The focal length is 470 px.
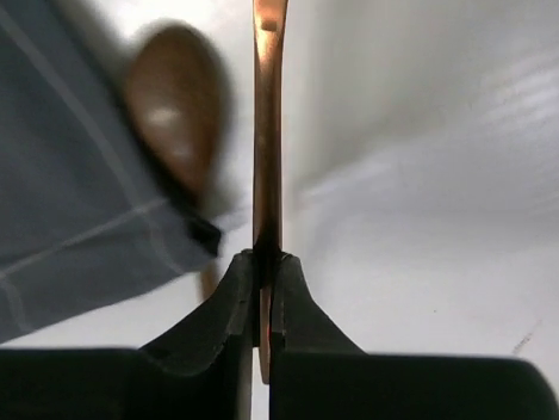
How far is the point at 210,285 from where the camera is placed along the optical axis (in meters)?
0.198

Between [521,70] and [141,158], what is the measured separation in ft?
0.394

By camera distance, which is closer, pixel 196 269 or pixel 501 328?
pixel 196 269

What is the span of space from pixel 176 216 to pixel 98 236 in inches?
1.65

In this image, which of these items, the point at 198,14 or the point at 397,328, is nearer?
the point at 198,14

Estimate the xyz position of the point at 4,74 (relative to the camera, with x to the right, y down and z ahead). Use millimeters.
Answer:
(-90, -44, 152)

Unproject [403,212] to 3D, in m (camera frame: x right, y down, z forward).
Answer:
(0.044, 0.001, 0.167)

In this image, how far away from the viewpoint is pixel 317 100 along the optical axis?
0.148m

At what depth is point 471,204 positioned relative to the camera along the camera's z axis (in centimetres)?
16.1

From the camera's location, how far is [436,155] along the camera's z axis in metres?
0.153

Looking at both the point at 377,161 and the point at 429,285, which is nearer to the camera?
the point at 377,161

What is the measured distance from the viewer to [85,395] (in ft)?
0.104

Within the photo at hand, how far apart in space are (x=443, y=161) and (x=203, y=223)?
0.278 feet

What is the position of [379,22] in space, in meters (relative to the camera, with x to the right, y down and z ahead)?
(0.029, -0.054, 0.133)

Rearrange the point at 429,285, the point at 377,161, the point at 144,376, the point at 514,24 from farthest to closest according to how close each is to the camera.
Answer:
the point at 429,285 → the point at 377,161 → the point at 514,24 → the point at 144,376

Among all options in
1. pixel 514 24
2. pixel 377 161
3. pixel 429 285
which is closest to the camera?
pixel 514 24

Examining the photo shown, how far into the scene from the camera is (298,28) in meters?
0.137

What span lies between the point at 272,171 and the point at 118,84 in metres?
0.064

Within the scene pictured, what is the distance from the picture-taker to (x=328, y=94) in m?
0.147

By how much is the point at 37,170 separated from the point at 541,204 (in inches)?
7.06

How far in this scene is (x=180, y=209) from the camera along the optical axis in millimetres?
159

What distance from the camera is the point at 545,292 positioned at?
0.177 m

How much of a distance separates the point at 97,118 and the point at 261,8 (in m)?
0.076
